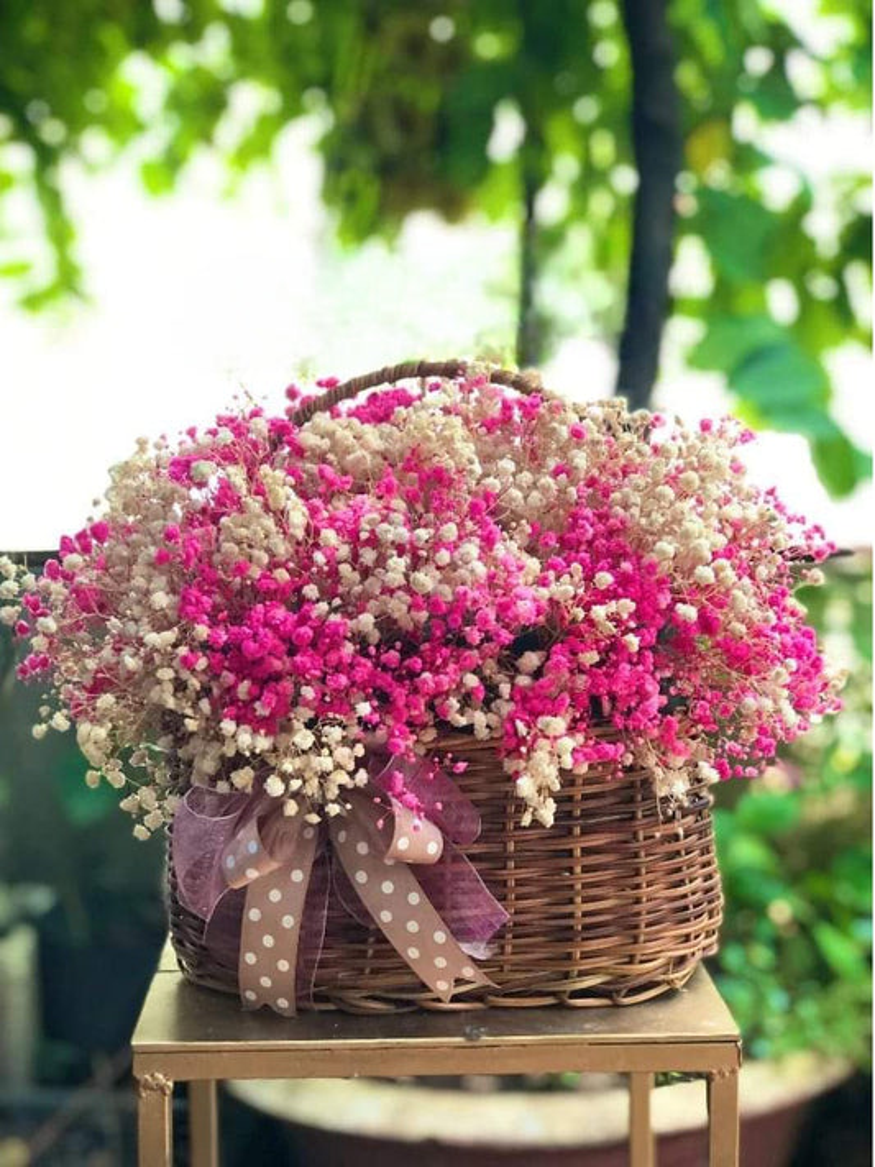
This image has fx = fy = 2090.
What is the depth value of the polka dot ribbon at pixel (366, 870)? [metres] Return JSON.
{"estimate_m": 1.111}
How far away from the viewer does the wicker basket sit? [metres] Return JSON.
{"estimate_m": 1.124}
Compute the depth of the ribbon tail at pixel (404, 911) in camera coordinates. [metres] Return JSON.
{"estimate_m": 1.108}
